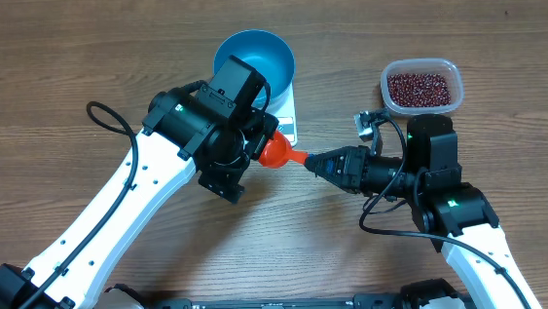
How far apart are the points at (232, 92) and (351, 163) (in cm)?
25.0
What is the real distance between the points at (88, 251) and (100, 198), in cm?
5.0
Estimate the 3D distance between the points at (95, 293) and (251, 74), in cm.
28.7
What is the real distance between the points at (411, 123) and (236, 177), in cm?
24.9
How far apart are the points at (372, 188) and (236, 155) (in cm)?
21.6
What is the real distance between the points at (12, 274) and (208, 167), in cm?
30.1
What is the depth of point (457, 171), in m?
0.59
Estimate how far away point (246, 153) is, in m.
0.62
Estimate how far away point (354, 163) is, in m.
0.68
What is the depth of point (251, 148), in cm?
62.3
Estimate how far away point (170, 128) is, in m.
0.46
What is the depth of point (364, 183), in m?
0.66
